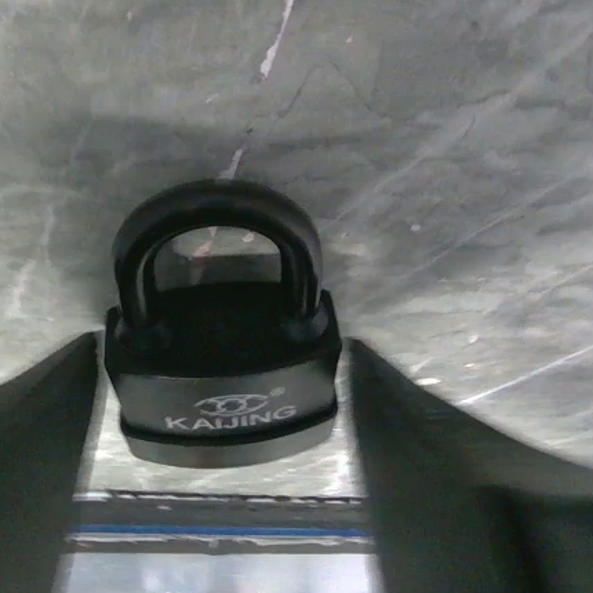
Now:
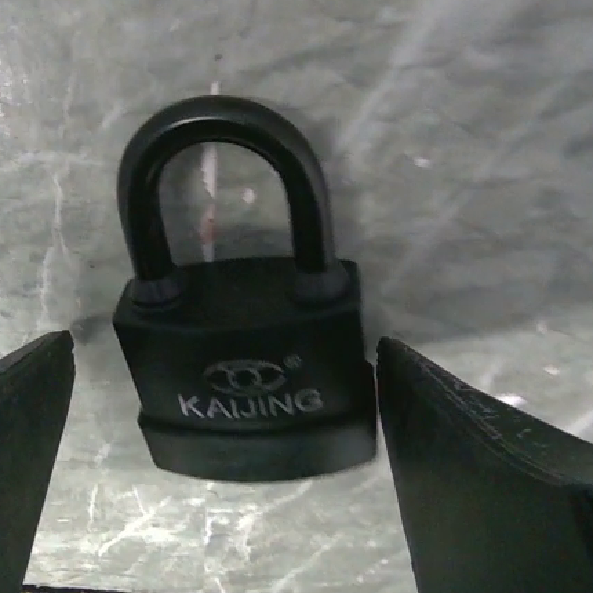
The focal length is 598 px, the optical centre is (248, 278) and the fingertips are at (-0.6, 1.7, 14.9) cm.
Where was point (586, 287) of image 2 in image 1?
[517, 317]
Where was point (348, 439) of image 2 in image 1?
[313, 432]
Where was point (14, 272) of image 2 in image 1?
out of view
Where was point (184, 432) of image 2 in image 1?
[165, 438]
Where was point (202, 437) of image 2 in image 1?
[178, 441]
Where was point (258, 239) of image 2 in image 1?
[248, 268]
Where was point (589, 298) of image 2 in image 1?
[516, 324]
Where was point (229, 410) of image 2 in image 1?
[214, 424]
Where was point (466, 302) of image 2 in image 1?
[419, 321]
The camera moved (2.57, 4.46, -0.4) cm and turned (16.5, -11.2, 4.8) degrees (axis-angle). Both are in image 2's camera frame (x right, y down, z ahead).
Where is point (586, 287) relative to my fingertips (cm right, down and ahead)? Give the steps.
Same point in image 1: (517, 317)
Lens distortion: small
Without the rotation = (517, 317) rotated by (-16.5, 11.2, -4.8) degrees = (708, 482)
Disparity in y = 482 - 287 = 195 px
Pixels from centre = 482 - 278 = 204 px
Depth = (focal length * move down - pixels from centre * move ahead) / disparity = (598 * 4.46 - 204 * (-0.4)) / 195 = (2667.08 - (-81.6)) / 195 = 2748.68 / 195 = 14.1 cm
Right of the camera = (x - centre x) * depth / focal length = (586 - 248) * 14.1 / 598 = 8.0 cm
Down from the camera = (y - centre y) * depth / focal length = (287 - 278) * 14.1 / 598 = 0.2 cm
Offset = (right, down, depth) - fingertips = (8.0, 0.2, 14.1) - (-0.6, 1.7, 14.9) = (8.6, -1.5, -0.8) cm
Would closing now pinch that exact spot? no
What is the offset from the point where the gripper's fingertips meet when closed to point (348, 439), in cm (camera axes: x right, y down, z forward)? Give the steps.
Same point in image 1: (313, 432)
Lens distortion: small
Without the rotation = (313, 432) rotated by (-16.5, 11.2, -4.8) degrees = (477, 637)
Disparity in y = 637 - 439 = 198 px
Pixels from centre = 637 - 278 = 359 px
Depth = (focal length * move down - pixels from centre * move ahead) / disparity = (598 * 4.46 - 359 * (-0.4)) / 198 = (2667.08 - (-143.6)) / 198 = 2810.68 / 198 = 14.2 cm
Right of the camera = (x - centre x) * depth / focal length = (348 - 248) * 14.2 / 598 = 2.4 cm
Down from the camera = (y - centre y) * depth / focal length = (439 - 278) * 14.2 / 598 = 3.8 cm
Offset = (right, down, depth) - fingertips = (2.4, 3.8, 14.2) - (-0.6, 1.7, 14.9) = (3.0, 2.1, -0.7) cm
Would closing now pinch that exact spot? maybe
